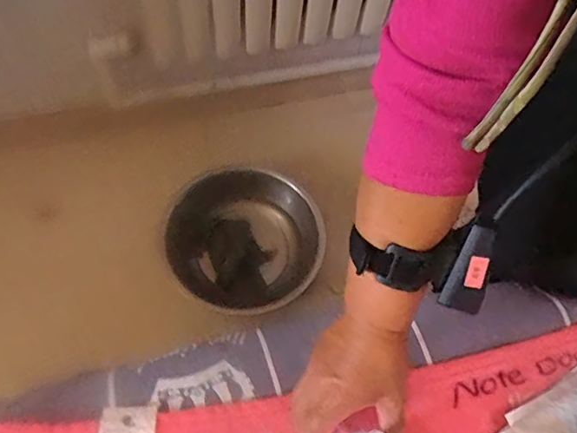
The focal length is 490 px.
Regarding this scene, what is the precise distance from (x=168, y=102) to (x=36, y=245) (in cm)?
64.2

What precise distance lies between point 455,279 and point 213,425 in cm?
25.2

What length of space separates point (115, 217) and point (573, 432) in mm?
1163

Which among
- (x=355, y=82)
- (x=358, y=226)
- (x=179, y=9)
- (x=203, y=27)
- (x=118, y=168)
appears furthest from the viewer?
(x=355, y=82)

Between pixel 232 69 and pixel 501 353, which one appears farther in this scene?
pixel 232 69

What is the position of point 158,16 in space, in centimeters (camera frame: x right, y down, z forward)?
(-23.7, -36.5, 85.6)

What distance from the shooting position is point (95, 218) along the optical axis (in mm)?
1306

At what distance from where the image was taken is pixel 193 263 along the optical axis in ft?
3.15

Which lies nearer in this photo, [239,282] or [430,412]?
[430,412]

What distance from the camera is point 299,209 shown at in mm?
1028

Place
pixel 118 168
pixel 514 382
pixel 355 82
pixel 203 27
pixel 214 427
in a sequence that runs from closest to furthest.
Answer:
pixel 214 427
pixel 514 382
pixel 203 27
pixel 118 168
pixel 355 82

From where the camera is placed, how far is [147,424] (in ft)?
1.44

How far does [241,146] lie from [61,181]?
18.29 inches

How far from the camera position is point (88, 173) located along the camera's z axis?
3.772 feet

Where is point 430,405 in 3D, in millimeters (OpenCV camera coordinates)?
(133, 179, 480)

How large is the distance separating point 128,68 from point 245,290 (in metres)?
0.49

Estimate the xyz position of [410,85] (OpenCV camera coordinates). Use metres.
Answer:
(0.072, -0.078, 0.295)

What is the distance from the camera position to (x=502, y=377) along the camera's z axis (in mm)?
503

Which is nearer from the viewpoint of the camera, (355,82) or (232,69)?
(232,69)

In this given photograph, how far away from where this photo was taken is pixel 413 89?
29.5cm

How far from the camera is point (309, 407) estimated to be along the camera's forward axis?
1.329 ft

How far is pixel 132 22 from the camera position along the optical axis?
806mm
